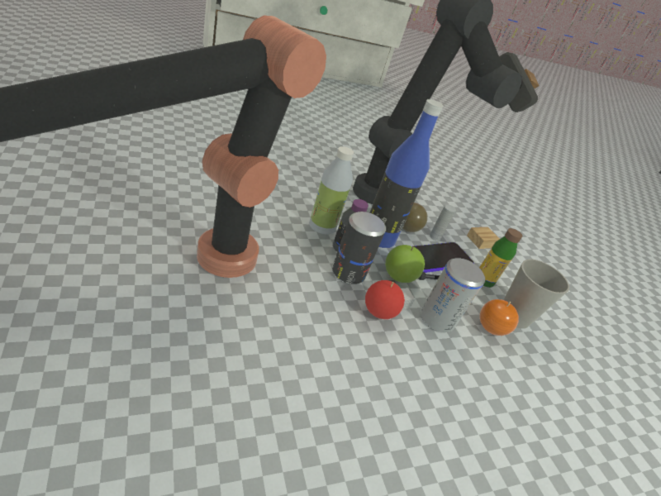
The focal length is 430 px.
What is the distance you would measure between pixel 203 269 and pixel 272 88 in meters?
0.319

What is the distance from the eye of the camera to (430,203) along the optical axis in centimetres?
111.5

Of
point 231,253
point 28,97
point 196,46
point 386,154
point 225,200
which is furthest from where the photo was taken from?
point 196,46

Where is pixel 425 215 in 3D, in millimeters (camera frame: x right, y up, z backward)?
(209, 71, -950)

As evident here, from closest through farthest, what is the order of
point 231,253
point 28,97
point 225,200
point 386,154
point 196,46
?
1. point 28,97
2. point 225,200
3. point 231,253
4. point 386,154
5. point 196,46

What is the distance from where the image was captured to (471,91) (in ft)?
3.003

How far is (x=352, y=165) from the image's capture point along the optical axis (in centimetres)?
116.6

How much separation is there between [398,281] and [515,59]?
603mm

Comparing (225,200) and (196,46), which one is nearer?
(225,200)

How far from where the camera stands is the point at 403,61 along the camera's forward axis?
7.310 feet

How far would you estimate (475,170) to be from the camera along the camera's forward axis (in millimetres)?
1363

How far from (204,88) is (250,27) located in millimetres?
103

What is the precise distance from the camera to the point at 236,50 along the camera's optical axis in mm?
548

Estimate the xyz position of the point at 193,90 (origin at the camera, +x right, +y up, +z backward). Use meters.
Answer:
(-0.173, 0.199, -0.551)

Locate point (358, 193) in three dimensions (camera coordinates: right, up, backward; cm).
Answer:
(6.6, 12.9, -103.6)

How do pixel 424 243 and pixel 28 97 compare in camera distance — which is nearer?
pixel 28 97

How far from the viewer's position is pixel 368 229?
72.6 centimetres

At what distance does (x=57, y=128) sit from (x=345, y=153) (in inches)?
17.75

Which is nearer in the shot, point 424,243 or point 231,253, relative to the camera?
point 231,253

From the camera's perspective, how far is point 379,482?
1.735 ft

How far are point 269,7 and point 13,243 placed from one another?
1107 mm

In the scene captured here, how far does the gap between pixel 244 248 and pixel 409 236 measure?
0.402 metres

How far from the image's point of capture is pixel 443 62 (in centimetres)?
87.6
